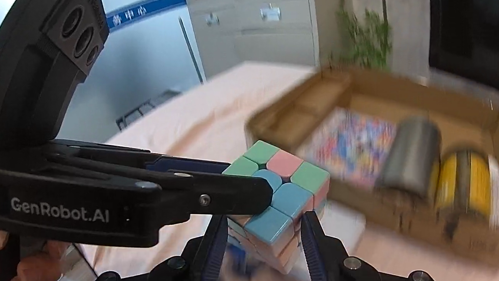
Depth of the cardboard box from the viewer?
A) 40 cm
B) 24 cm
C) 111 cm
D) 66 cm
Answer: A) 40 cm
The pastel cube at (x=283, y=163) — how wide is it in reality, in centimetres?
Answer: 2 cm
